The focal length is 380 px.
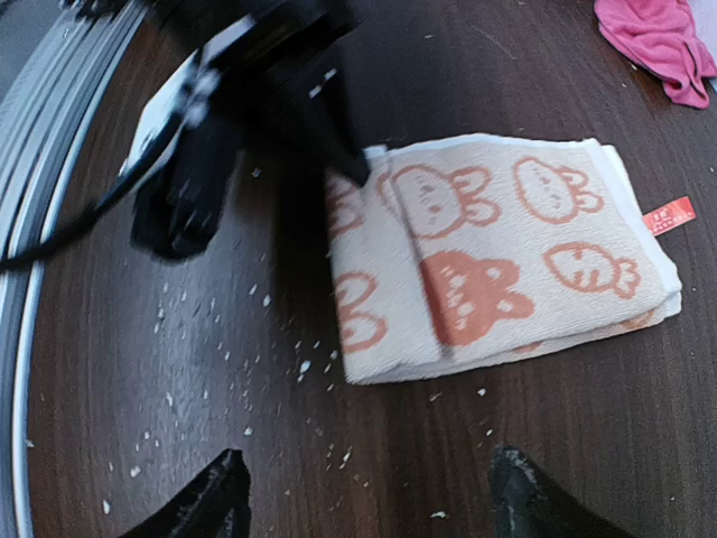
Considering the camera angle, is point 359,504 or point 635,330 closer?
point 359,504

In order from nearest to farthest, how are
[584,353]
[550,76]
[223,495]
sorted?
[223,495]
[584,353]
[550,76]

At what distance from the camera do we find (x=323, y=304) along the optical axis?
19.6cm

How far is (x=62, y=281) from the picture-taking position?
0.194m

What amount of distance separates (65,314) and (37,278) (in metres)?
0.043

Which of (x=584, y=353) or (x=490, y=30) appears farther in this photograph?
(x=490, y=30)

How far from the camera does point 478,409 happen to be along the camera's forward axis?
17.8 centimetres

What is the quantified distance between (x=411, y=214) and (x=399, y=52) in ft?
0.534

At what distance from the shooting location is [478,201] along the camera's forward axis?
0.677ft

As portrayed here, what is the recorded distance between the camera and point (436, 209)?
203 mm

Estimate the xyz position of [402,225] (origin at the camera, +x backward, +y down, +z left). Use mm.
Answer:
(-191, -21, -20)

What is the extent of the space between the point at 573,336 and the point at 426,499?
11.5 cm

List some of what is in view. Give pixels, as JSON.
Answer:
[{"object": "red tag", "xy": [670, 213]}]

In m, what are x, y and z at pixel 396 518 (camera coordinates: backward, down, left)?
(-0.157, 0.122, -0.016)

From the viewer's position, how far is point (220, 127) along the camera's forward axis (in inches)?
4.76

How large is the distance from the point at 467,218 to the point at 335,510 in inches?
6.57

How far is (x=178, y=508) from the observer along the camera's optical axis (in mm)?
61

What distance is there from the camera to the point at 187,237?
11.0 centimetres
